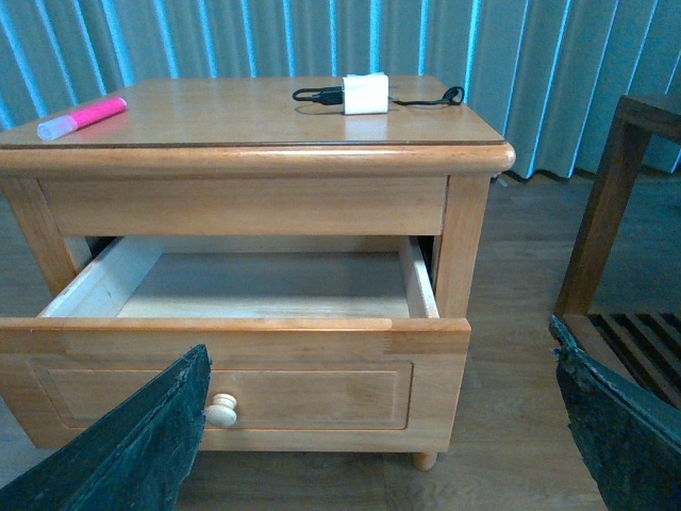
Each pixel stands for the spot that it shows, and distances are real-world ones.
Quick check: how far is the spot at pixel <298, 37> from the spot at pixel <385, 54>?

About 11.6in.

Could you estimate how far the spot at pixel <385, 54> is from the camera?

About 55.8in.

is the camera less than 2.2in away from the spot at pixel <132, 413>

No.

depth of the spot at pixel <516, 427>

About 27.1in.

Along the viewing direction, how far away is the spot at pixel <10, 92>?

About 55.0in.

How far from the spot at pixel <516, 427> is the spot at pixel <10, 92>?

About 69.6in.

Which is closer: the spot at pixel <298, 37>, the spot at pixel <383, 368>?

The spot at pixel <383, 368>.

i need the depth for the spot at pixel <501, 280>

About 41.4in.

